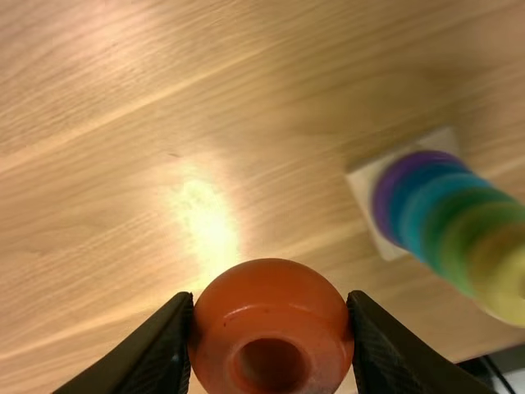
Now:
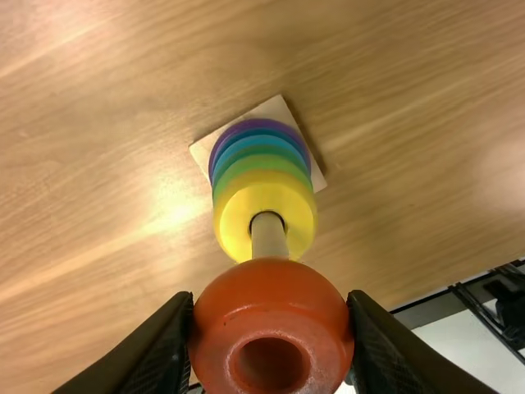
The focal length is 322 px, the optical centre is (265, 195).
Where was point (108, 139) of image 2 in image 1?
[258, 161]
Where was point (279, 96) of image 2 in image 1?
[450, 127]
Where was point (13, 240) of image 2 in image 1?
[146, 258]
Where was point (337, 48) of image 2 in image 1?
[508, 78]
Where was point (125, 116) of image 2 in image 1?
[280, 139]
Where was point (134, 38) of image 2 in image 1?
[302, 62]
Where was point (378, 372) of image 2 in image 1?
on the gripper
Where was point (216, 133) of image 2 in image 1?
[381, 162]
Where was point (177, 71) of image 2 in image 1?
[340, 96]
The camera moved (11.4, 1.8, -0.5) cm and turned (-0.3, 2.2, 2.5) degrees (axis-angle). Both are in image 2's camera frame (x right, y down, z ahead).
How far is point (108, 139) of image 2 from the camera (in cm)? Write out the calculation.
In image 1: (258, 161)
Lens distortion: small
With the camera's turn undone = (258, 161) rotated by (0.3, -2.2, -2.5) degrees = (244, 160)
Shift in x = 244 - 108 = 136 px
Pixels from centre = 244 - 265 = -21 px
Depth = (focal length × move right - pixels from centre × move ahead) / shift = (322 × 11.4 - (-21) × (-0.5)) / 136 = (3670.8 - 10.5) / 136 = 3660.3 / 136 = 26.9 cm
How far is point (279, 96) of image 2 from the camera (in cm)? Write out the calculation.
In image 1: (450, 127)
Lens distortion: small
With the camera's turn undone = (450, 127) rotated by (0.3, -2.2, -2.5) degrees = (431, 119)
Shift in x = 431 - 279 = 152 px
Pixels from centre = 431 - 265 = 166 px
Depth = (focal length × move right - pixels from centre × move ahead) / shift = (322 × 11.4 - 166 × (-0.5)) / 152 = (3670.8 - (-83)) / 152 = 3753.8 / 152 = 24.7 cm
